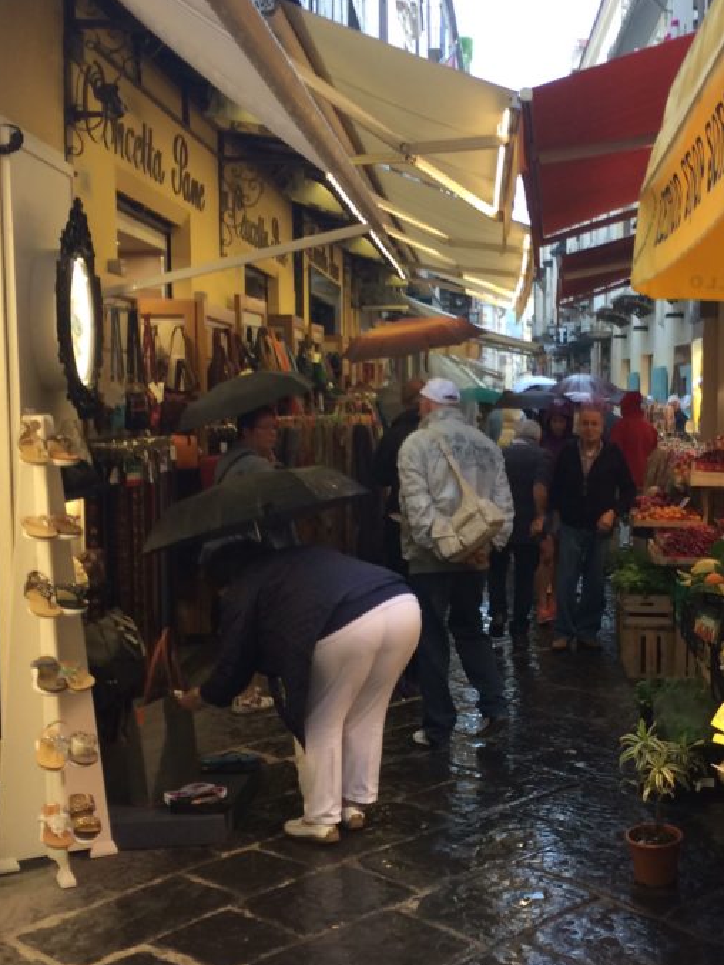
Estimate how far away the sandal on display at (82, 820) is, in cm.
410.5
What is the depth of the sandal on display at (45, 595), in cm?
397.1
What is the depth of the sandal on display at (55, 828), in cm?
396.9
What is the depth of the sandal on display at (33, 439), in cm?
399.6
